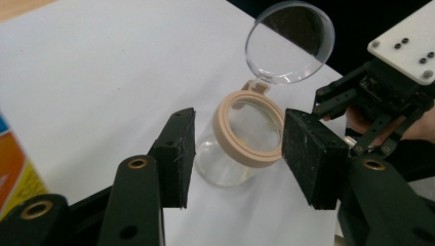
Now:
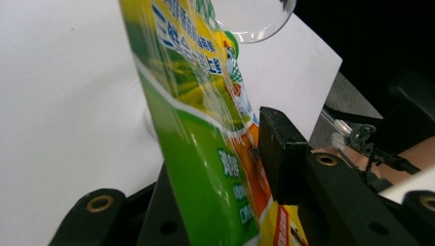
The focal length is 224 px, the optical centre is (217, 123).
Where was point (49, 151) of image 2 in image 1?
hidden
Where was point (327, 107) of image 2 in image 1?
hidden
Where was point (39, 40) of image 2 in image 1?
[92, 103]
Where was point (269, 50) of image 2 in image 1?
hidden
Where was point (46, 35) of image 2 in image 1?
[97, 97]
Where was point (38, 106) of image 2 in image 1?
[100, 164]
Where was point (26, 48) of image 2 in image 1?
[82, 112]
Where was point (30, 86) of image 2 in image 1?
[90, 147]
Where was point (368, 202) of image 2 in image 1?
on the gripper
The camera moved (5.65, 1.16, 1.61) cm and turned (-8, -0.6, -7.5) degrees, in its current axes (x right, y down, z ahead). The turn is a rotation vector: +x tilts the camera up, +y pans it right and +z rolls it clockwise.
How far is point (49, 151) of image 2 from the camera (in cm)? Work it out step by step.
Match in image 1: hidden, so can't triangulate
Estimated depth: about 21.4 cm
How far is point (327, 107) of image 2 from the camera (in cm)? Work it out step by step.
Match in image 1: hidden, so can't triangulate
Estimated depth: about 139.0 cm
